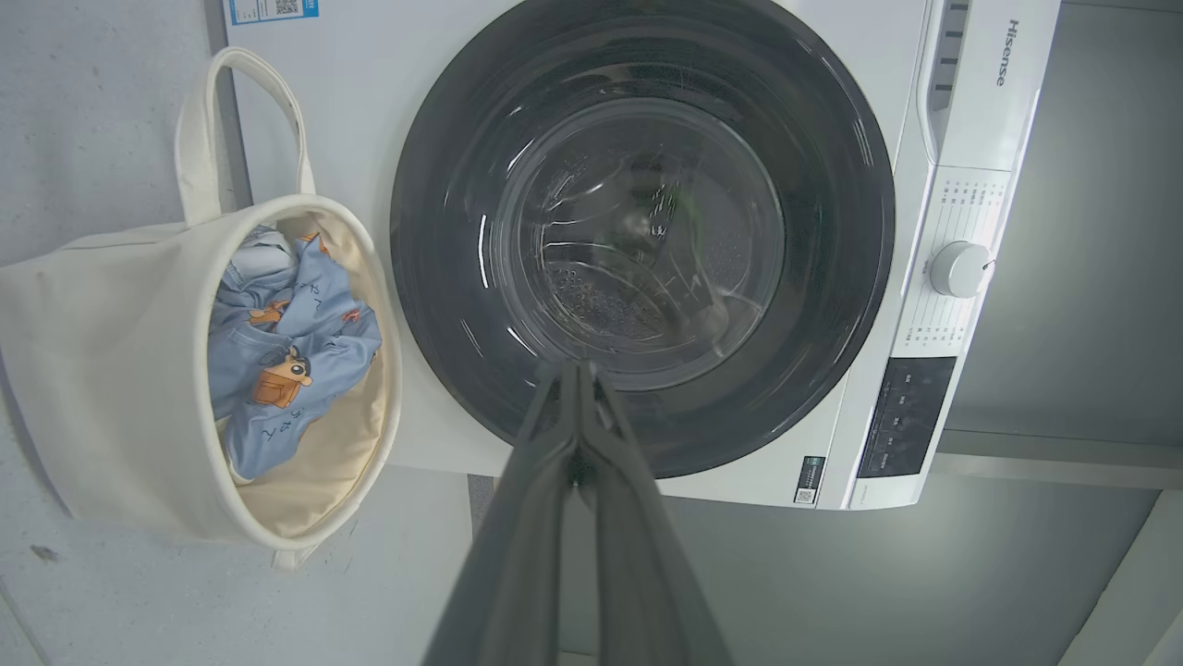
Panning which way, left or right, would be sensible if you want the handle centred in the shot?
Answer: Left.
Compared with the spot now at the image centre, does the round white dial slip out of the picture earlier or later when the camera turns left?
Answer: Earlier.
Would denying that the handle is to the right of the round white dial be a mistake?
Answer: No.
